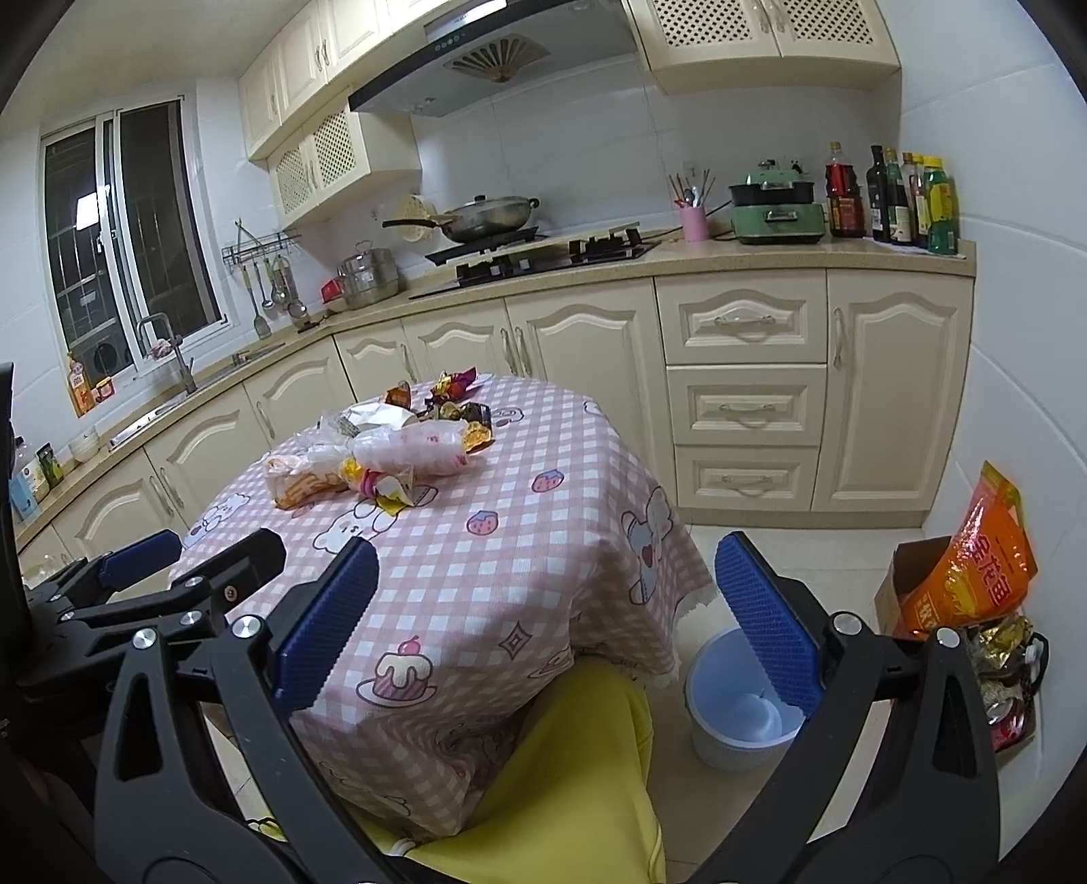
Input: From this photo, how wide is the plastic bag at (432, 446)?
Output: approximately 44 millimeters
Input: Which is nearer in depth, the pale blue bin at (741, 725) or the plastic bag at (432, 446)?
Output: the plastic bag
